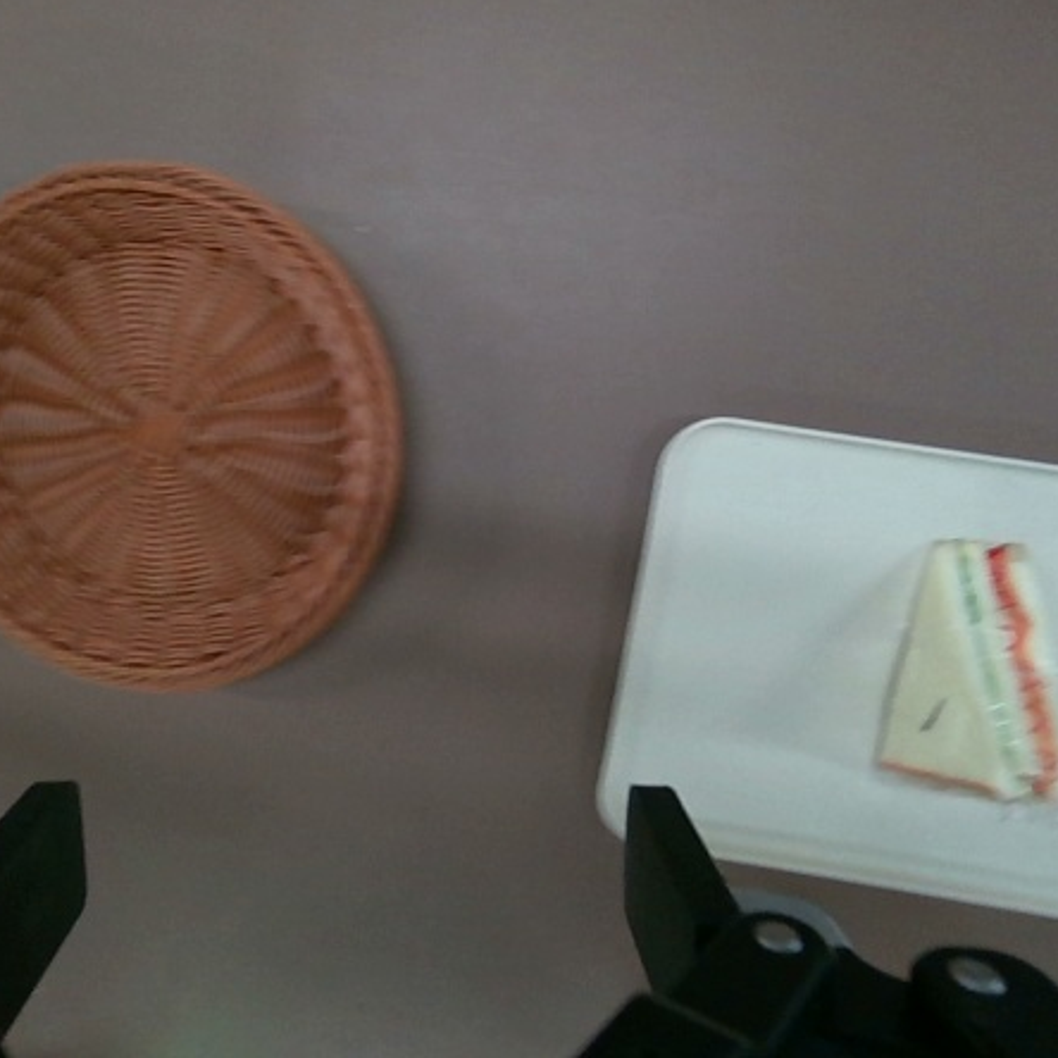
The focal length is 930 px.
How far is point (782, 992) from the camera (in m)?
0.094
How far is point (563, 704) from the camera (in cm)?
56.6
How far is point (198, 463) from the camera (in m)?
0.550
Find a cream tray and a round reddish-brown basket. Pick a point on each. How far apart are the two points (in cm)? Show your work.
Cream tray: at (782, 630), depth ≈ 54.1 cm
Round reddish-brown basket: at (146, 422), depth ≈ 55.0 cm
Offset in the image plane ≈ 39.5 cm
Depth offset = 55.0 − 54.1 = 0.9 cm
Distance = √(offset in the image plane² + depth offset²) = √(39.5² + 0.9²) = 39.5 cm
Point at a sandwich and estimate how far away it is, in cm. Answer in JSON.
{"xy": [973, 673], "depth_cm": 53.3}
